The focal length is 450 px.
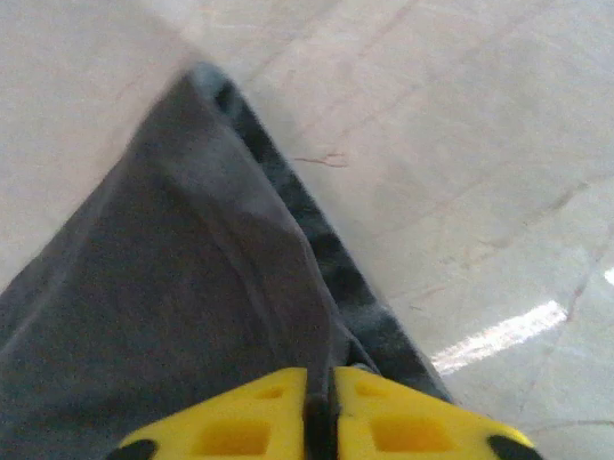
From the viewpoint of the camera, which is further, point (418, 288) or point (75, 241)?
point (75, 241)

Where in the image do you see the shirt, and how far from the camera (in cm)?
(158, 313), 17.3 cm

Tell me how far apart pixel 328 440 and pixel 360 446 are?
15 mm

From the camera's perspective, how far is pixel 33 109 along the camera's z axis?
0.17m

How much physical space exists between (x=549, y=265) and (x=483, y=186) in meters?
0.03

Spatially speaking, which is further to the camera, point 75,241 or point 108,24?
point 75,241

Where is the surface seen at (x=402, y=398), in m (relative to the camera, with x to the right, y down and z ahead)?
(0.016, 0.028, 0.075)

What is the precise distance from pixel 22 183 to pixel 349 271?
5.38 inches

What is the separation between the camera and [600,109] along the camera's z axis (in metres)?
0.11

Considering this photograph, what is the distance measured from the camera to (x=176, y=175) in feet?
0.49

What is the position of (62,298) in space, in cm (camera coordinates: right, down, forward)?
(-10.1, 2.8, 18.6)

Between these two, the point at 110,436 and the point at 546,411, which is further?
the point at 110,436

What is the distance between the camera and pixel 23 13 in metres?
0.16

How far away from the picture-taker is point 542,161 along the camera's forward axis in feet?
0.38

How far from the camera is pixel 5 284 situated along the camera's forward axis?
0.20 m

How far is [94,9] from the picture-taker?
0.15 metres

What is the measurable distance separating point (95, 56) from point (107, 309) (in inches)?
3.77

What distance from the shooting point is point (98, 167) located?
0.537 feet
